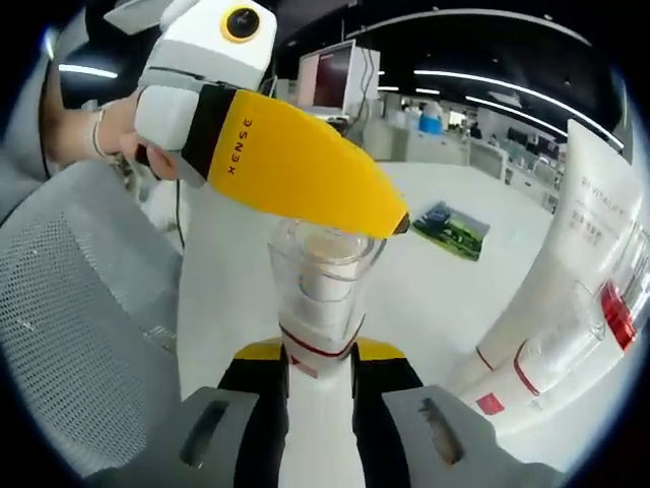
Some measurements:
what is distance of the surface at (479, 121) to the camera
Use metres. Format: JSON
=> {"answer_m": 3.293}
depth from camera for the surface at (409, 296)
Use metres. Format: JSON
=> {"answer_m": 0.197}
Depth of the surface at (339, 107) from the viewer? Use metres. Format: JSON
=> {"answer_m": 0.514}
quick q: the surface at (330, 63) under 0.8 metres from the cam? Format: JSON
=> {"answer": true}
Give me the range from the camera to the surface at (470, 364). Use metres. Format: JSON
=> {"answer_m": 0.113}
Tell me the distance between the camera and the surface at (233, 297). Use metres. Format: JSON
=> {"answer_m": 0.190}
